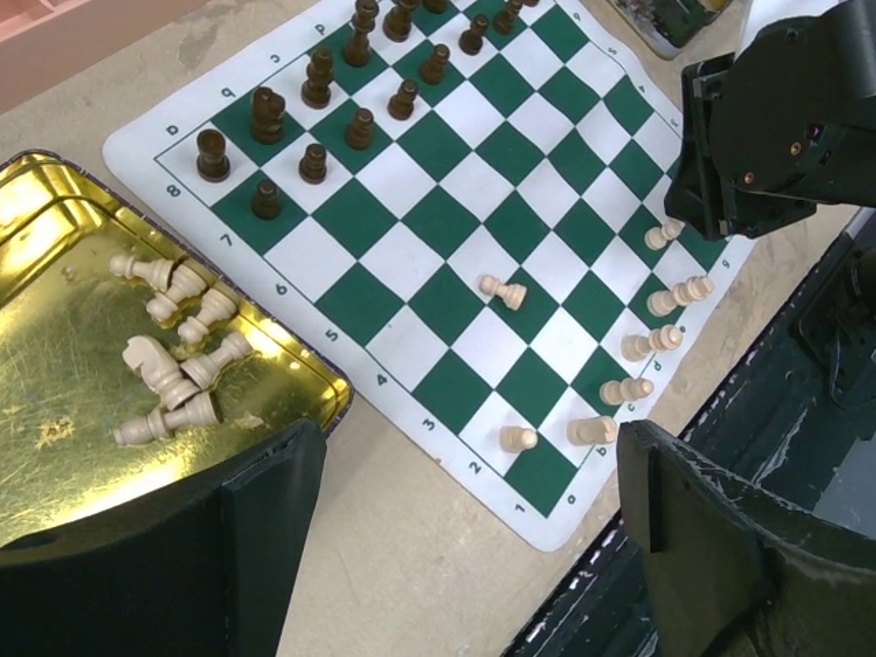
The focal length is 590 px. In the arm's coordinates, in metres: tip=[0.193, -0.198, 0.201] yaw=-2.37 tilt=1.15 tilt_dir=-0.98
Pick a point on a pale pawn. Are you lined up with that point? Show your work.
Pale pawn: at (126, 267)
Going straight down, the gripper lands at: (360, 470)
Gap right in the image ≈ -0.121 m
Gap up in the image ≈ 0.090 m
Image right, in the arm's axes = (cos(yaw), sin(yaw)) = (cos(-2.37), sin(-2.37)) = (-0.717, -0.697)
Image up, in the arm's axes = (-sin(yaw), cos(yaw)) = (0.697, -0.717)
Move = gap right * image right + gap up * image up = -0.121 * (-0.717, -0.697) + 0.090 * (0.697, -0.717) = (0.149, 0.020) m
Goal = tip + move = (0.193, -0.198) + (0.149, 0.020) = (0.342, -0.178) m
Length of the move = sqrt(0.149^2 + 0.020^2) = 0.150 m
Lined up (within 0.02 m)? 0.150 >= 0.02, so no
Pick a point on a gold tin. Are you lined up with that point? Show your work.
Gold tin: at (29, 315)
Going straight down, the gripper lands at: (360, 470)
Gap right in the image ≈ -0.158 m
Gap up in the image ≈ 0.064 m
Image right, in the arm's axes = (cos(yaw), sin(yaw)) = (cos(-2.37), sin(-2.37)) = (-0.717, -0.697)
Image up, in the arm's axes = (-sin(yaw), cos(yaw)) = (0.697, -0.717)
Move = gap right * image right + gap up * image up = -0.158 * (-0.717, -0.697) + 0.064 * (0.697, -0.717) = (0.158, 0.064) m
Goal = tip + move = (0.193, -0.198) + (0.158, 0.064) = (0.351, -0.134) m
Length of the move = sqrt(0.158^2 + 0.064^2) = 0.170 m
Lined up (within 0.02 m)? 0.170 >= 0.02, so no
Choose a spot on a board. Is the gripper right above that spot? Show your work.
Board: at (509, 185)
Going straight down, the gripper lands at: (360, 470)
Gap right in the image ≈ 0.082 m
Gap up in the image ≈ 0.184 m
Image right, in the arm's axes = (cos(yaw), sin(yaw)) = (cos(-2.37), sin(-2.37)) = (-0.717, -0.697)
Image up, in the arm's axes = (-sin(yaw), cos(yaw)) = (0.697, -0.717)
Move = gap right * image right + gap up * image up = 0.082 * (-0.717, -0.697) + 0.184 * (0.697, -0.717) = (0.069, -0.189) m
Goal = tip + move = (0.193, -0.198) + (0.069, -0.189) = (0.262, -0.387) m
Length of the move = sqrt(0.069^2 + (-0.189)^2) = 0.201 m
Lined up (within 0.02 m)? 0.201 >= 0.02, so no
